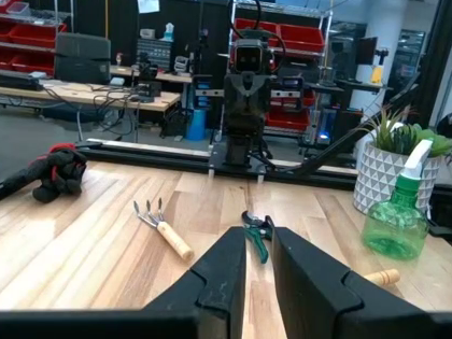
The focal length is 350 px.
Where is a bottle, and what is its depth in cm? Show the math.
Position in the image: (394, 231)
Edges: (388, 255), (418, 143)
Size in the image = √((418 - 388)² + (255 - 143)²) = 116 px
True size ≈ 17.0 cm
Depth = focal length × true size / size in the image = 350 × 17.0 / 116 = 51.3 cm
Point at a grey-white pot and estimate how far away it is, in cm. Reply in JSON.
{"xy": [380, 170], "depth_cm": 61.2}
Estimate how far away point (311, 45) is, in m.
4.44
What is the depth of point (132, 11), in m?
4.64
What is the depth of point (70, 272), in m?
0.39
